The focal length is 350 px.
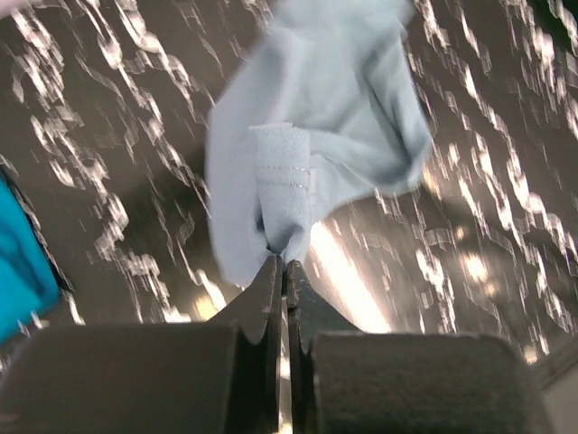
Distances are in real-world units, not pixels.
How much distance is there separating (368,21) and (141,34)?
0.896ft

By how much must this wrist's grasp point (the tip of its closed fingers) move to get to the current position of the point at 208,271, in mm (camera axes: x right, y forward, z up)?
(-95, 267, -41)

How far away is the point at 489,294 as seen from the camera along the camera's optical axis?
46.2 centimetres

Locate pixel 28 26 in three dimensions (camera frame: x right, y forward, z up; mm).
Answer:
(-300, 399, 221)

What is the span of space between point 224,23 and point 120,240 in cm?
28.9

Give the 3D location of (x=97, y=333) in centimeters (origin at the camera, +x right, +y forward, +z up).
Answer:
(-1.9, 3.4, -1.1)

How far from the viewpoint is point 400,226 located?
449 millimetres

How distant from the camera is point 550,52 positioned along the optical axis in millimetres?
485

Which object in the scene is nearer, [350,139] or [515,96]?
[350,139]

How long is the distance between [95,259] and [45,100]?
19.0cm

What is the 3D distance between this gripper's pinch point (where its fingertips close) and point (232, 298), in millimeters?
287

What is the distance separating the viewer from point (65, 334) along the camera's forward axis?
0.033 metres

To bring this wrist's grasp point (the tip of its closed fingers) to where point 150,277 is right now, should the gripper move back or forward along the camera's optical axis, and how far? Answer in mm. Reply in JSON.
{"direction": "forward", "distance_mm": 258}

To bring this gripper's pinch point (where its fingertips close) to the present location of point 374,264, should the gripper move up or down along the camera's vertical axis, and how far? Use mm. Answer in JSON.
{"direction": "down", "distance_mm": 36}

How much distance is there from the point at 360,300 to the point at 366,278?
0.029m

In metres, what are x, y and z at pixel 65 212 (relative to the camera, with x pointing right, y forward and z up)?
(-0.256, 0.398, 0.008)

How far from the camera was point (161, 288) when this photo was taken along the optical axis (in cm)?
40.8

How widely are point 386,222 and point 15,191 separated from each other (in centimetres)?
43.6

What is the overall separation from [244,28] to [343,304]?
1.187ft

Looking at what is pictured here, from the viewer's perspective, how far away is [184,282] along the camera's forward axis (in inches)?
16.22

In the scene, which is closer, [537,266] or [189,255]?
[189,255]

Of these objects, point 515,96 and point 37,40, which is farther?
point 515,96

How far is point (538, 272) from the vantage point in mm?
472

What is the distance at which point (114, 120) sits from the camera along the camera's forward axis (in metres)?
0.408

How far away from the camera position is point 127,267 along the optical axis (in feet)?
1.327
